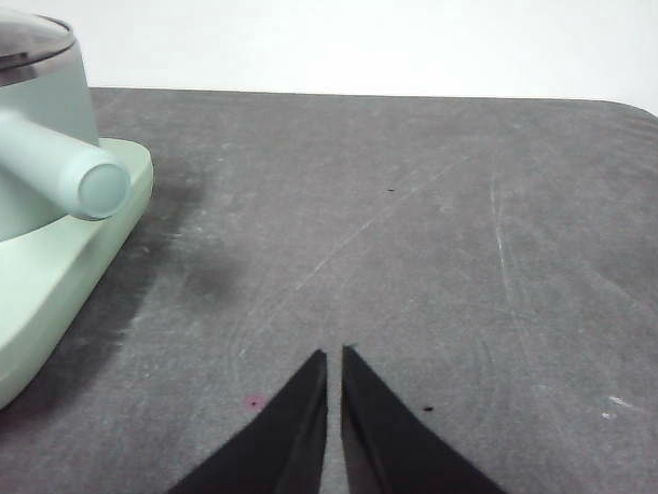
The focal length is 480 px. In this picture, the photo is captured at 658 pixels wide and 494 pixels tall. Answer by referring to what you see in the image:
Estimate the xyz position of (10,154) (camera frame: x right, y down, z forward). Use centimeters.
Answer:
(-14.6, -4.2, 22.6)

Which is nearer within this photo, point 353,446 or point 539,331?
point 353,446

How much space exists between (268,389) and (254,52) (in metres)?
0.530

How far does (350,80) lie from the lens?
680mm

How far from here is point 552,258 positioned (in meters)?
0.368

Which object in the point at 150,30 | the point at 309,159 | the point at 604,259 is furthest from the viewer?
the point at 150,30

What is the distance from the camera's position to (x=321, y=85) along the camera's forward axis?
68.3cm

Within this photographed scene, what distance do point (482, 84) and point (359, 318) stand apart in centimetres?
50.5

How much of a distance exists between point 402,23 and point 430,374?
0.524 meters

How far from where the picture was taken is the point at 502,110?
2.152 feet

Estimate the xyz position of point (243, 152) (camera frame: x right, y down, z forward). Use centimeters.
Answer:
(-9.0, -9.9, 51.0)

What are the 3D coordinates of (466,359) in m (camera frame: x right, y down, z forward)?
(0.079, 0.065, 0.279)

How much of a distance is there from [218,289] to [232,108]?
36.8 centimetres

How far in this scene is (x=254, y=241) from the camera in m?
0.373

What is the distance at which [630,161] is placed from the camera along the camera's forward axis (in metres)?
0.527

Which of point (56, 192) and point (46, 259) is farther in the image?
point (46, 259)

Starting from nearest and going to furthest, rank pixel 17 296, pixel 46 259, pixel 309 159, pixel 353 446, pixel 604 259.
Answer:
pixel 353 446 < pixel 17 296 < pixel 46 259 < pixel 604 259 < pixel 309 159

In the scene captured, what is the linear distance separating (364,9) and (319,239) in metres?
0.401

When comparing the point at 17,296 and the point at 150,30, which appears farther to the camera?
the point at 150,30

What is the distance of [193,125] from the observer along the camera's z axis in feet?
1.861

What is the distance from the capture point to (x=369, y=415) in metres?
0.088

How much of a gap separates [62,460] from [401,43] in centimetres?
61.1

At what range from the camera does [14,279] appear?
9.39 inches
